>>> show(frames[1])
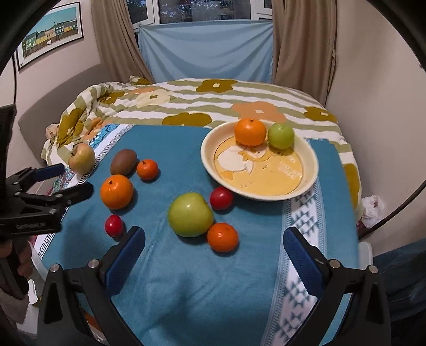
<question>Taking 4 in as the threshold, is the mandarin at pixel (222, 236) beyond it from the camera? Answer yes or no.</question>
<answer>Yes.</answer>
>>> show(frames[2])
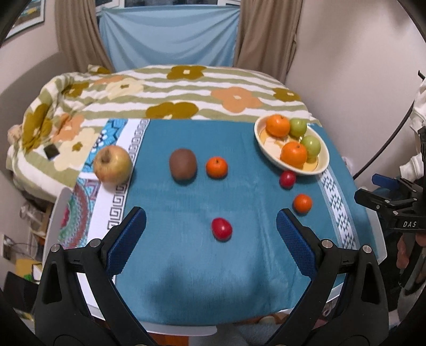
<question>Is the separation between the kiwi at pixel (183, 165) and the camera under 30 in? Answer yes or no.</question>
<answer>Yes.</answer>
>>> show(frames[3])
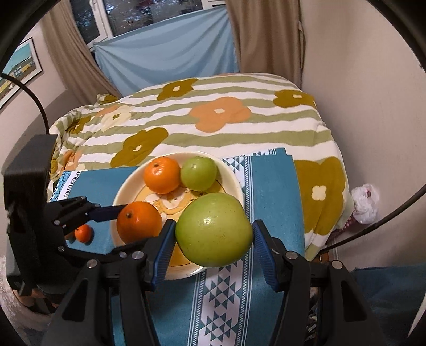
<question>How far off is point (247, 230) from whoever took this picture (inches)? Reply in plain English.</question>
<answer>It's 3.9 in away.</answer>
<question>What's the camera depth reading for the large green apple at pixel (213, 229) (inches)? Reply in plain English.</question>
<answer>Somewhere near 3.7 in.</answer>
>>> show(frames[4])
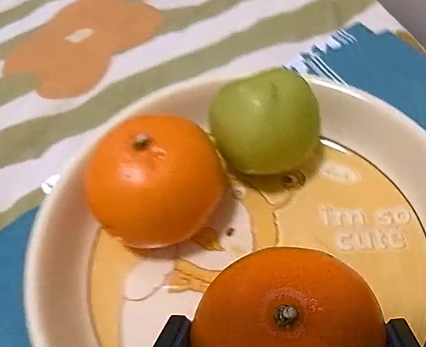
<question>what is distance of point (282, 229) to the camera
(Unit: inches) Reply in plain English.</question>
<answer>Roughly 7.2 in from the viewpoint.</answer>
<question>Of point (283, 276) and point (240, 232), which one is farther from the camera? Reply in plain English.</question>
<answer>Point (240, 232) sits farther back.</answer>
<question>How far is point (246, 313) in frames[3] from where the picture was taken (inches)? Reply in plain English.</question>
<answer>Roughly 5.7 in.</answer>
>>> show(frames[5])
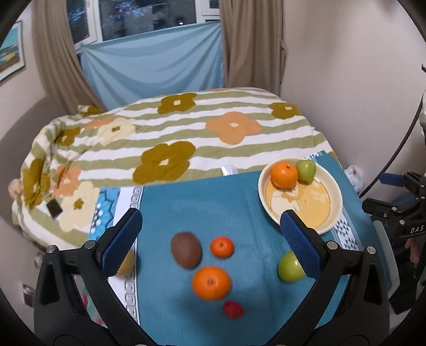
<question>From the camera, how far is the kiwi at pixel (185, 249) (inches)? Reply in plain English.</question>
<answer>The camera is 9.1 in from the kiwi at pixel (185, 249).</answer>
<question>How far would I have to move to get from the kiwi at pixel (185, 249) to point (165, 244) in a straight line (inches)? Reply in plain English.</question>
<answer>The distance is about 2.3 in.</answer>
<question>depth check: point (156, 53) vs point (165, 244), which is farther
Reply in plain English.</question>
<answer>I think point (156, 53).</answer>
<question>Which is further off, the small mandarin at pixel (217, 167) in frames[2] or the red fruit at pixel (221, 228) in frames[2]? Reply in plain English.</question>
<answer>The small mandarin is farther.</answer>
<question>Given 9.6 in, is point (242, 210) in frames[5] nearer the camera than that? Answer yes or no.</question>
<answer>No.</answer>
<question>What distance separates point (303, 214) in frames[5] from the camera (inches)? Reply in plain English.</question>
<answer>That's 11.2 in.</answer>
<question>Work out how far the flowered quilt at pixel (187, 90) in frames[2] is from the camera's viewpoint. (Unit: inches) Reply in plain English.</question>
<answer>I'd estimate 34.2 in.</answer>
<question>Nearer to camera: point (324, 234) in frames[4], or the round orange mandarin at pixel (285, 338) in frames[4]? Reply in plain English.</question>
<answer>The round orange mandarin at pixel (285, 338) in frames[4] is nearer the lens.</answer>
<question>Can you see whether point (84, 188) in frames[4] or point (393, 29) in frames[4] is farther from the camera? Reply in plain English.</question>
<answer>Farther: point (393, 29) in frames[4]</answer>
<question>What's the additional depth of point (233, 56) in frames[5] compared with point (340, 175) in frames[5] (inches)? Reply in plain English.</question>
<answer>Around 31.0 in deeper.</answer>
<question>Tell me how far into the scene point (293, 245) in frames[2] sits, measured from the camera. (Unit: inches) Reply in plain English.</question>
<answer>Roughly 3.1 in.</answer>
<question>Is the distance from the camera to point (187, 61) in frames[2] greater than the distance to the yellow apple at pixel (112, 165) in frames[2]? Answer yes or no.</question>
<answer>Yes.</answer>
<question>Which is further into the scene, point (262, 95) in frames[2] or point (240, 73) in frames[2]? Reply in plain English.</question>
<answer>Point (240, 73) in frames[2] is farther.</answer>
